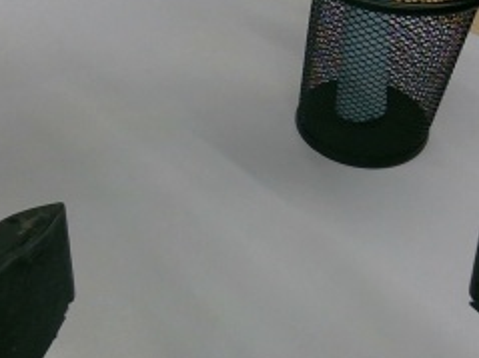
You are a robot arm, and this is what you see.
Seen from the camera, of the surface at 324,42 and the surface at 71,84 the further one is the surface at 71,84.
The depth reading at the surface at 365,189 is 24.4 cm.
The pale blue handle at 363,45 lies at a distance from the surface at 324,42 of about 2.2 cm.
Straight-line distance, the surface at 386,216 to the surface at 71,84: 23.4 cm.
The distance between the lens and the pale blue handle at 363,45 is 20.4 cm.
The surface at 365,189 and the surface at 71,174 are 16.9 cm apart.
